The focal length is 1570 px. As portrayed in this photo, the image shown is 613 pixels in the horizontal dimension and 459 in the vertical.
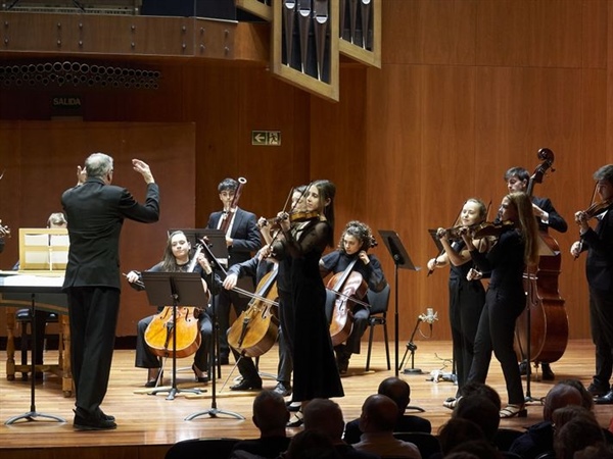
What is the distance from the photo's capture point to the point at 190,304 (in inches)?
399

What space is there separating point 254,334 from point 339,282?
166 centimetres

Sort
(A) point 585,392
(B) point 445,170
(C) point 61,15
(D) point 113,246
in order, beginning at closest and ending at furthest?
(A) point 585,392
(D) point 113,246
(C) point 61,15
(B) point 445,170

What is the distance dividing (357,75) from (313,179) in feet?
3.62

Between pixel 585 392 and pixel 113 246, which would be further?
pixel 113 246

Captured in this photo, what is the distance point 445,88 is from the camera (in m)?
15.5

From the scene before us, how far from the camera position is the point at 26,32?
13158mm

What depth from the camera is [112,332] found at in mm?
9003

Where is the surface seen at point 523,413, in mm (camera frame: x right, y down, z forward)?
(1337, 1135, 9639)

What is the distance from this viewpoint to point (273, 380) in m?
12.0

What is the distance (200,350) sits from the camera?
11525mm

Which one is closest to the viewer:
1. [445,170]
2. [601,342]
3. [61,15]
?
[601,342]

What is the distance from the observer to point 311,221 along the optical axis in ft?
29.6

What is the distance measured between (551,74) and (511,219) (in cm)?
654

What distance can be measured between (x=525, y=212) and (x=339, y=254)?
11.4 feet

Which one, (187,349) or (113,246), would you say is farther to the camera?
(187,349)

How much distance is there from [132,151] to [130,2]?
4.85 ft

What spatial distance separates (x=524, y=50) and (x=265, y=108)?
2660 mm

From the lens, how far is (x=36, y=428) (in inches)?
355

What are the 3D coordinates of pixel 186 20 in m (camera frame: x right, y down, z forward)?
(-1.02, -1.78, 13.37)

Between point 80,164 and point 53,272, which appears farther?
point 80,164

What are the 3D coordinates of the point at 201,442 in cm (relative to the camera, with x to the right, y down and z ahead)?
(-43, 87, 640)

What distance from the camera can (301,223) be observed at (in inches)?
359
